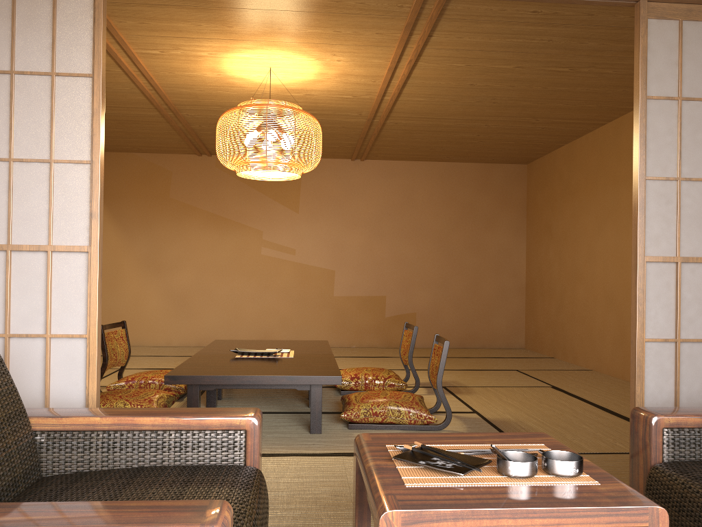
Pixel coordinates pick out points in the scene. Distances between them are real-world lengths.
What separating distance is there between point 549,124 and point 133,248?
5.25 metres

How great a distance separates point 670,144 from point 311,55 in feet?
7.95

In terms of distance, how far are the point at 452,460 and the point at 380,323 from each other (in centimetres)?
674

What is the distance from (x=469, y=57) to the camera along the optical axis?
4345mm

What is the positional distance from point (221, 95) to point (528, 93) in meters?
2.65

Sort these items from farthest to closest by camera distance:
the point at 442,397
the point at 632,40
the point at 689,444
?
1. the point at 632,40
2. the point at 442,397
3. the point at 689,444

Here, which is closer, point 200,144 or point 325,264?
point 200,144

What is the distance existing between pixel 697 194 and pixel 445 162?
16.7 feet

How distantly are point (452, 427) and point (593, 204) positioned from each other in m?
3.61

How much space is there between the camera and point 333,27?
12.6ft

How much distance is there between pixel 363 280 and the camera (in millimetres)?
8084

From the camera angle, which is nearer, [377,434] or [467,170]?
[377,434]

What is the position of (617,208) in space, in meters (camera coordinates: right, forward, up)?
(2.57, 5.86, 0.65)

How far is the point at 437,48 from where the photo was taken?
13.7 ft

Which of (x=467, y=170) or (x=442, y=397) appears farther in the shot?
(x=467, y=170)

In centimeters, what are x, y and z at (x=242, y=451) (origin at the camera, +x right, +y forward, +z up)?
(-30, 168, -48)

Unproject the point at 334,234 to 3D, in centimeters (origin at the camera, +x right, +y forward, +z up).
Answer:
(-21, 806, 55)

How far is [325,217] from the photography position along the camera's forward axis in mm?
8050

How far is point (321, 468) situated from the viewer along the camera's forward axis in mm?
2918

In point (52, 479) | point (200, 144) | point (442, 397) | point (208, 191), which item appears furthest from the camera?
point (208, 191)

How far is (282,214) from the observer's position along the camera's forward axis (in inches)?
315

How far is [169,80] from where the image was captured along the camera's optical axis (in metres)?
4.94

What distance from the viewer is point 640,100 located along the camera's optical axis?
2.20 meters
